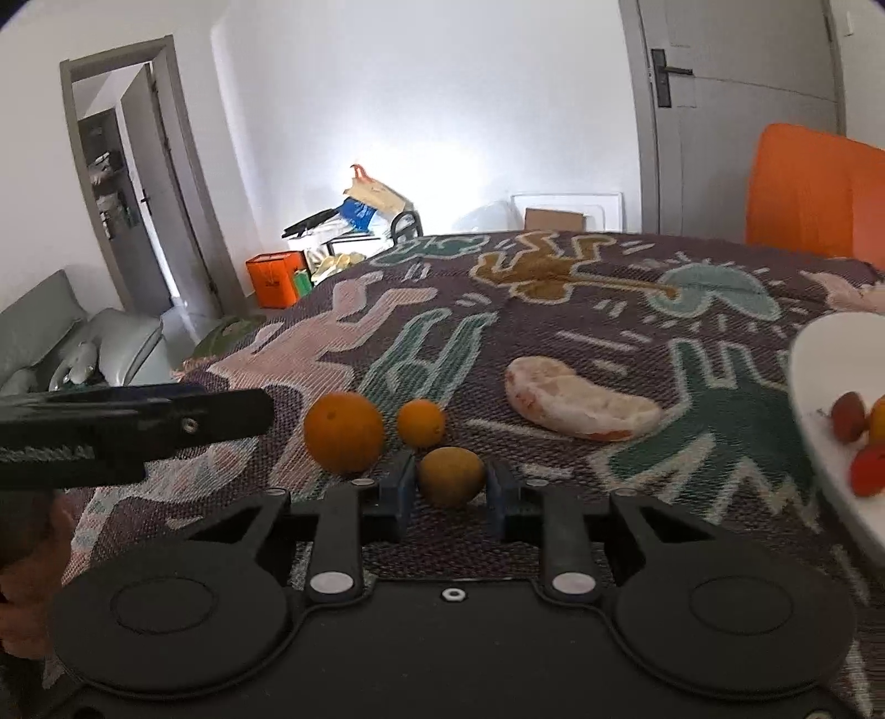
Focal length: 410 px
1. Judging sizes from this photo as if everything were the same distance away, would you underestimate or overestimate the size of the dull yellow-orange fruit at pixel column 451, row 475 relative to the smaller orange at pixel column 420, row 421?
Overestimate.
2. A gripper starting at the camera moves straight at a fixed speed. Which of the large orange at pixel column 343, row 432 or the dull yellow-orange fruit at pixel column 451, row 475 takes more time to reach?
The large orange.
